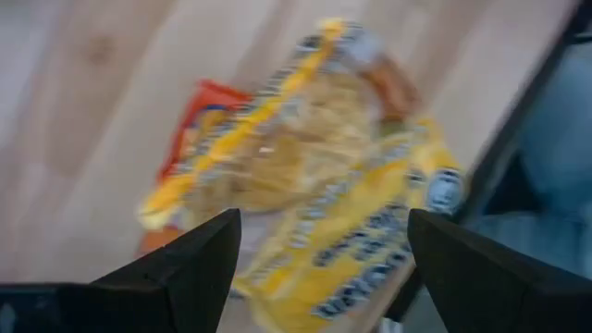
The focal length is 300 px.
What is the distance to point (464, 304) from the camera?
7.6 centimetres

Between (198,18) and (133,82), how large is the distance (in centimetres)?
5.0

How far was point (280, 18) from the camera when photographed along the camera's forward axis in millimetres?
173

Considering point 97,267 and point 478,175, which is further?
point 478,175

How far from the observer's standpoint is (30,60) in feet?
0.48

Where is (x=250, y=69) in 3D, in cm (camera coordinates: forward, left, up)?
(17.4, 2.8, 5.8)

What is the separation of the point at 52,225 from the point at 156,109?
0.285 feet

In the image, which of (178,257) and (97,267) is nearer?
(178,257)

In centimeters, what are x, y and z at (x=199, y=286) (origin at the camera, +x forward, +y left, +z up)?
(7.3, 2.4, -2.9)

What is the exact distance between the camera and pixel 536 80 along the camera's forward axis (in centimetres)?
22.5

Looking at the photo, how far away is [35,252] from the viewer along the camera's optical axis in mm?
166

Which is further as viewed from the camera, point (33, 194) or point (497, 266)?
point (33, 194)

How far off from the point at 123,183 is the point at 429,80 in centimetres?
20.5

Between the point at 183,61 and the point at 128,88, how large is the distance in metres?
0.03

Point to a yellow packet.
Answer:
(314,176)

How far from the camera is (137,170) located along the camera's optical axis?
0.561 feet

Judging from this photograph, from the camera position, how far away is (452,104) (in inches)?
8.34

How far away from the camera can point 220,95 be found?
0.567 feet
